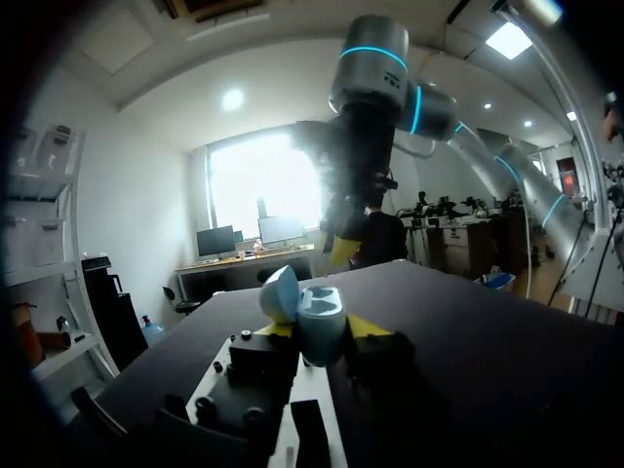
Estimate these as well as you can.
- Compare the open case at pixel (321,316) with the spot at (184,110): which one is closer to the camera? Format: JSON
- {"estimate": "open case at pixel (321,316)"}
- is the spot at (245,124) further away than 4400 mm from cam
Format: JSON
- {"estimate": false}
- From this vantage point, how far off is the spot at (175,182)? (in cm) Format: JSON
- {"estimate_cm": 217.9}
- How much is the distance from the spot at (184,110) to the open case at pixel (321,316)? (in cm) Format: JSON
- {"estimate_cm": 259.0}
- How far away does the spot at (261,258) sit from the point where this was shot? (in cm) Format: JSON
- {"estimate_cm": 195.9}
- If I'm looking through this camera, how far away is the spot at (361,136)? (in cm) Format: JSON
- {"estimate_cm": 18.3}
